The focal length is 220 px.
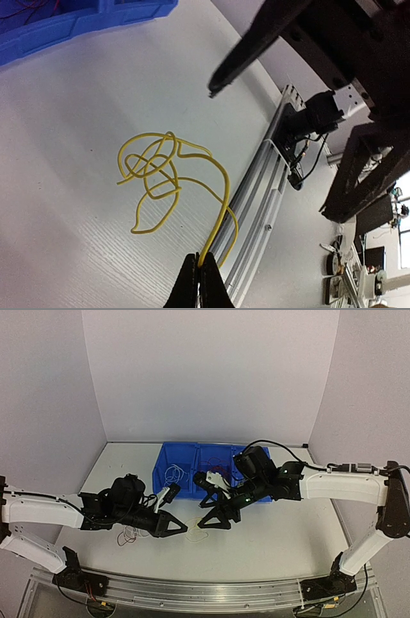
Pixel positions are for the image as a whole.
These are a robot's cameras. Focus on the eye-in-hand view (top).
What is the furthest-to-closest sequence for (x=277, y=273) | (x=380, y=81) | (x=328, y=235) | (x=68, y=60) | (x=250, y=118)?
(x=328, y=235) → (x=250, y=118) → (x=277, y=273) → (x=68, y=60) → (x=380, y=81)

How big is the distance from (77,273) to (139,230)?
8.3 cm

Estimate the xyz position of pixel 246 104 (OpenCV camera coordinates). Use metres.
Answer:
(0.100, -0.097, 0.446)

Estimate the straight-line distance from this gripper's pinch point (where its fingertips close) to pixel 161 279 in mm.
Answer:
159

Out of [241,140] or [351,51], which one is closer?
[351,51]

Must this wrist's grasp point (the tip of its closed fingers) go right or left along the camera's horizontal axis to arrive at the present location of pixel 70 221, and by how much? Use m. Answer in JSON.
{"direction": "left", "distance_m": 0.124}

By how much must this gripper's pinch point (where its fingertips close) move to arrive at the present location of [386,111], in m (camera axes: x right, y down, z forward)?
(0.118, -0.077, 0.006)

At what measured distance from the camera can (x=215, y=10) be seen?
53.1 centimetres

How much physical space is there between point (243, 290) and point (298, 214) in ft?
0.760

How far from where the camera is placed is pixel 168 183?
0.266 metres

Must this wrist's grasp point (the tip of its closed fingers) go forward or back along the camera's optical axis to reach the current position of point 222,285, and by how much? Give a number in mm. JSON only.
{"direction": "back", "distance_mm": 27}

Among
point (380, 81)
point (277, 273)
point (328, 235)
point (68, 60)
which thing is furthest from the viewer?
point (328, 235)

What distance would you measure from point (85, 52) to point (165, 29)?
0.176 m

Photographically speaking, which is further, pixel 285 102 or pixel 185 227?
pixel 285 102

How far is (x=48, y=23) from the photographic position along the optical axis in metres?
0.159

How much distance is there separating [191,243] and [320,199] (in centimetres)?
46.1

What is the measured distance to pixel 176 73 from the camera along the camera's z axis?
1.116 ft

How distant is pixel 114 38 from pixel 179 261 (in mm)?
319

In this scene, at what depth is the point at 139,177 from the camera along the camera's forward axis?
23.4cm

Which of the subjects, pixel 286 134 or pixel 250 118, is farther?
pixel 286 134

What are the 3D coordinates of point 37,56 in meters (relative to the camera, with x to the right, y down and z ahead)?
(-0.193, -0.112, 0.195)

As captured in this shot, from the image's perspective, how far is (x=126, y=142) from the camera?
24.6 centimetres

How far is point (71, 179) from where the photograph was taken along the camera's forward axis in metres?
0.192

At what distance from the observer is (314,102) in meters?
0.419

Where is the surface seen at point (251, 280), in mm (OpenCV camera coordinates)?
(80, 196, 284)

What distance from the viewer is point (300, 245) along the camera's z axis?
40.3cm

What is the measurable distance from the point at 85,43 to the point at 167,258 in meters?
0.293
